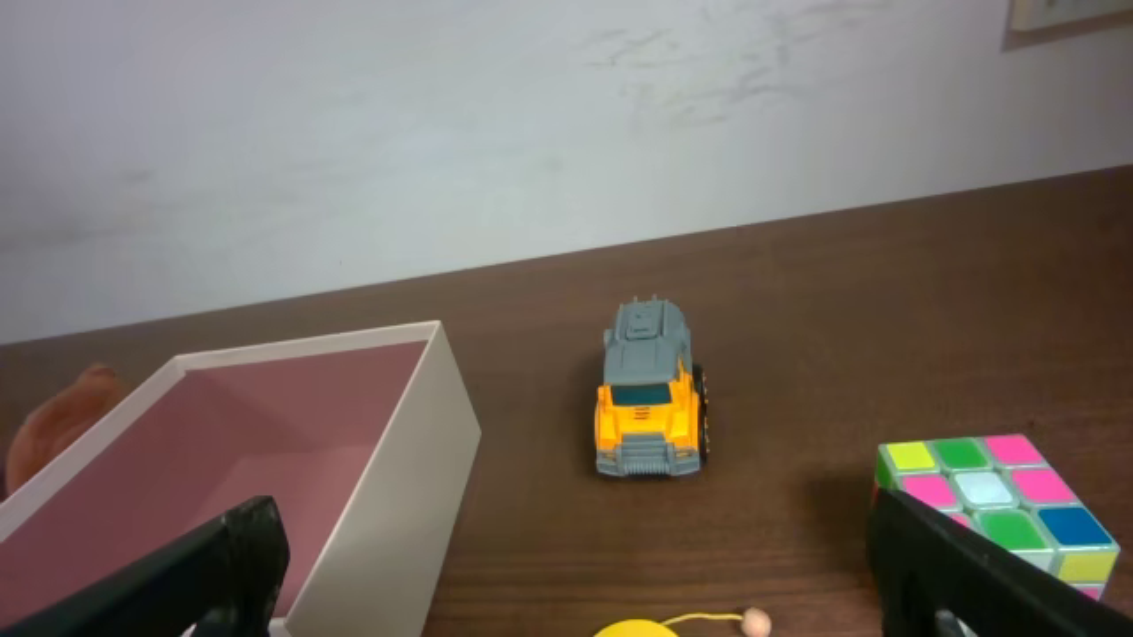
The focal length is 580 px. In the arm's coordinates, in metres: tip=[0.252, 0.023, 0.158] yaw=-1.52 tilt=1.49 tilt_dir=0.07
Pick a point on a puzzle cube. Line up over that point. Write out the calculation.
Puzzle cube: at (985, 478)
Spot straight below the gripper: below the picture
Offset right in the picture ~ 0.144 m
Offset up in the picture ~ 0.097 m
Picture right, in the arm's axes = (cos(yaw), sin(yaw)) = (cos(-1.52), sin(-1.52)) = (0.051, -0.999)
Picture up, in the arm's axes = (-sin(yaw), cos(yaw)) = (0.999, 0.051)
Move = offset right * picture right + offset up * picture up = 0.144 * (0.051, -0.999) + 0.097 * (0.999, 0.051) = (0.104, -0.139) m
Goal = tip + move = (0.252, 0.023) + (0.104, -0.139) = (0.356, -0.116) m
Distance to move = sqrt(0.104**2 + (-0.139)**2) = 0.174 m
Lined up before the move (within 0.02 m)? 0.174 >= 0.02, so no
